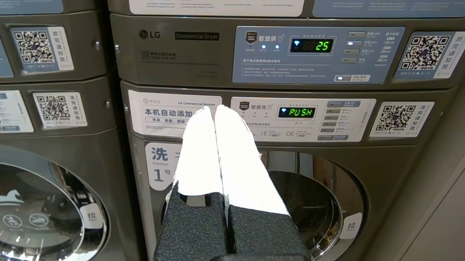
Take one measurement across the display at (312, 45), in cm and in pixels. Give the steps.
True span ≈ 7.0 cm
Opposite edges: (291, 45), (332, 45)
Span in pixels = 332 - 291 = 41 px
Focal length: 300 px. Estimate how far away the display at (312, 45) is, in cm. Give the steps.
Depth = focal length × true span / span in pixels = 300 × 7.0 / 41 = 51.2 cm
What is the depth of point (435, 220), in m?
0.732
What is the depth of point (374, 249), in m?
0.895
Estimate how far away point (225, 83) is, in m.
0.553
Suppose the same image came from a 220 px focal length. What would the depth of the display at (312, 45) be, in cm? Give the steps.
Depth = focal length × true span / span in pixels = 220 × 7.0 / 41 = 37.6 cm
